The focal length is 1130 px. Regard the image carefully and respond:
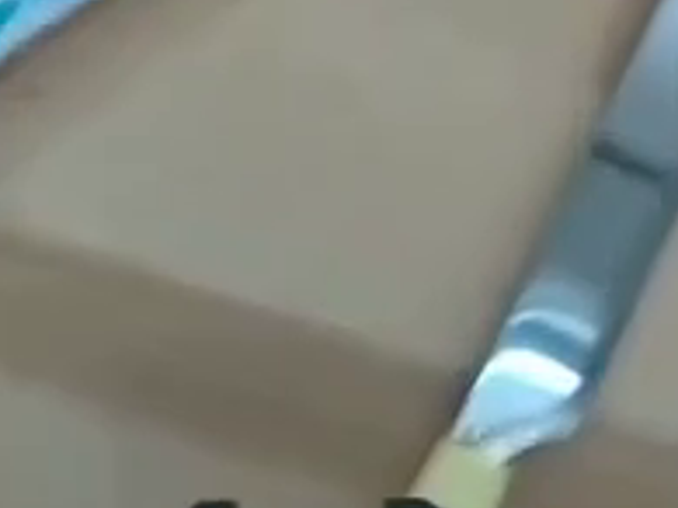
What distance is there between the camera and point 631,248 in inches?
6.24

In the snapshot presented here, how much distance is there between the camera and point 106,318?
0.151m

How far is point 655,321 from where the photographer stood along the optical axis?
158 millimetres

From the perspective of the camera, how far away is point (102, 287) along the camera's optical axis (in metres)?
0.152

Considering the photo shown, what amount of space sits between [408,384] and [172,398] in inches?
1.25

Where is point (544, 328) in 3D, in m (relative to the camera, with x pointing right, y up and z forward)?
(0.027, -0.010, 0.156)

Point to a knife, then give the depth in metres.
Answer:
(644,200), 0.160 metres

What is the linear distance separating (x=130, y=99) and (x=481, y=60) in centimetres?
4.8

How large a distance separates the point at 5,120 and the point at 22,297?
0.081 feet

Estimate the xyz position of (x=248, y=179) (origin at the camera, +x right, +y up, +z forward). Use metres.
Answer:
(-0.013, 0.010, 0.156)

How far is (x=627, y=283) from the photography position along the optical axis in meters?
0.158

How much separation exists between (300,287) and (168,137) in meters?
0.027

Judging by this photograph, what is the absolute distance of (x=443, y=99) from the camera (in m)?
0.160

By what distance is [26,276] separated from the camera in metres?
0.151

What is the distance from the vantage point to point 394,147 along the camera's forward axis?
15.8cm
